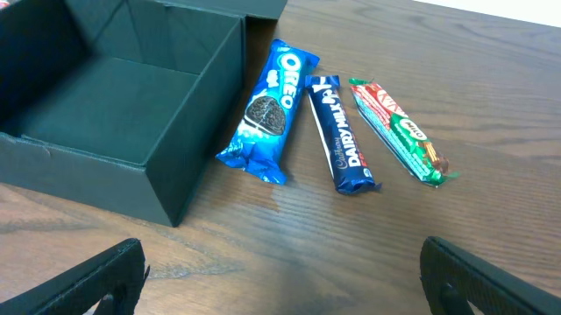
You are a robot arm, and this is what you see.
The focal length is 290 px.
estimated depth of the spot at pixel (x=217, y=213) = 226 mm
estimated depth of the spot at pixel (x=455, y=250) = 81 mm
estimated depth of the spot at pixel (x=312, y=48) = 383 mm
estimated depth of the spot at pixel (x=237, y=163) = 225 mm
estimated depth of the spot at pixel (x=16, y=287) = 184 mm
estimated depth of the spot at pixel (x=234, y=43) = 261 mm
